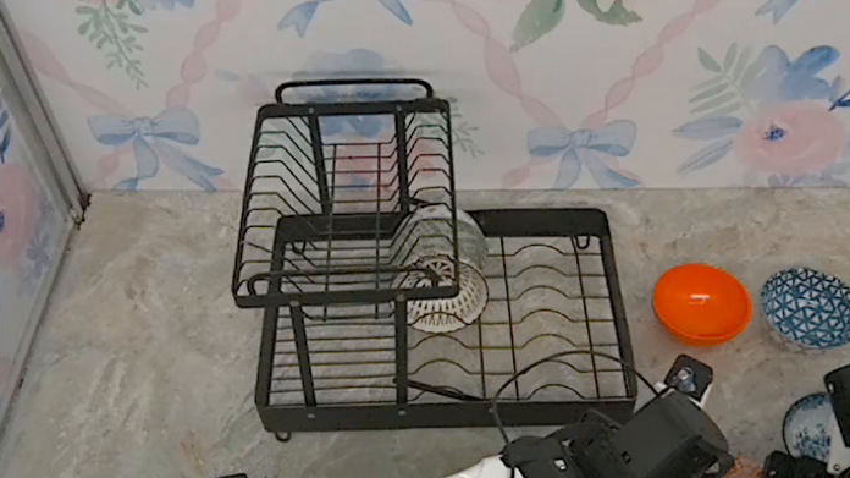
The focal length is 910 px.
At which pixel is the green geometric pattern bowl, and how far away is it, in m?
(465, 237), 1.096 m
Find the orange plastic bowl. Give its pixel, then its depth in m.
(694, 305), 1.080 m
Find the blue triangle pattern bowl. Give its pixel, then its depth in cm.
(802, 308), 109.3 cm
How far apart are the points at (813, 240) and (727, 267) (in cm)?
13.1
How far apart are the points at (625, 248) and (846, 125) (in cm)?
32.5
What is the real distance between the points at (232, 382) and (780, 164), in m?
0.765
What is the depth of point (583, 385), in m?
1.035
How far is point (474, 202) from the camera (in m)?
1.222
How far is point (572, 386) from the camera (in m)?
1.026
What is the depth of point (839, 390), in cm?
72.6
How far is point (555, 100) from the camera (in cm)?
115.2
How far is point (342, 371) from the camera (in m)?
1.056
